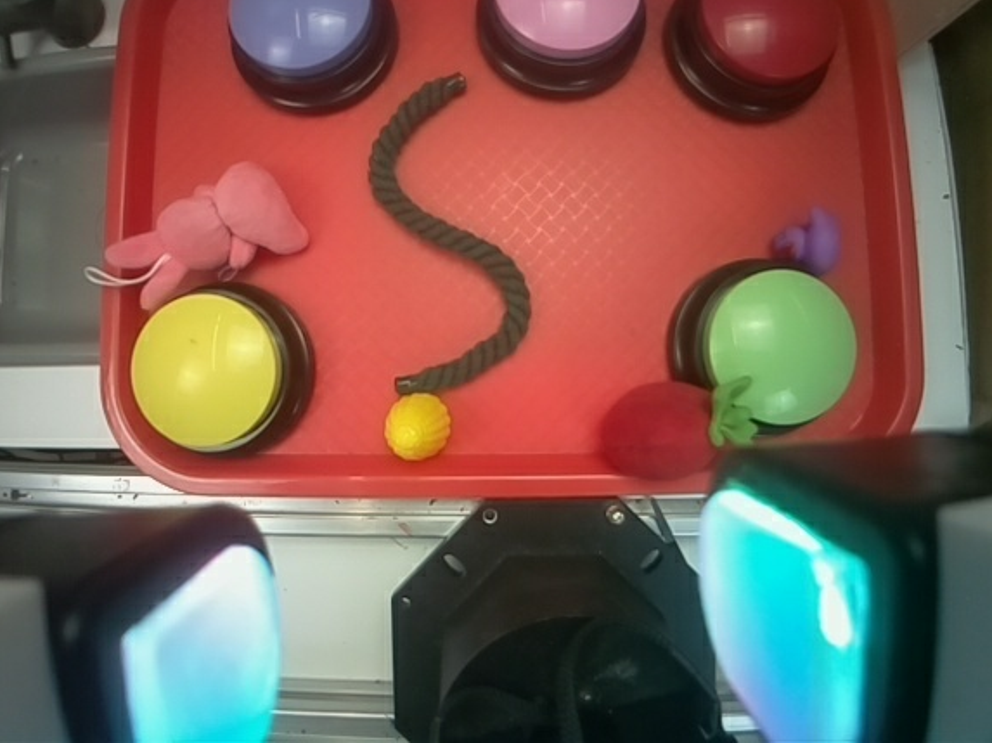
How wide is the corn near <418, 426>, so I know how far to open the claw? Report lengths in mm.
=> I'd estimate 31 millimeters.
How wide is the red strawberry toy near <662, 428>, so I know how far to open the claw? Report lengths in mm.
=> I'd estimate 43 millimeters.
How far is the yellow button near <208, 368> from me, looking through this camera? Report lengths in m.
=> 0.245 meters, roughly.
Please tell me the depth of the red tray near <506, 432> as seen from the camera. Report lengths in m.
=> The red tray near <506, 432> sits about 0.283 meters away.
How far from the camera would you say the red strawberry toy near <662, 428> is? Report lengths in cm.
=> It's roughly 25.3 centimeters from the lens.
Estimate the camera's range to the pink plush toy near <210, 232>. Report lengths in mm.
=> Maybe 254 millimeters.
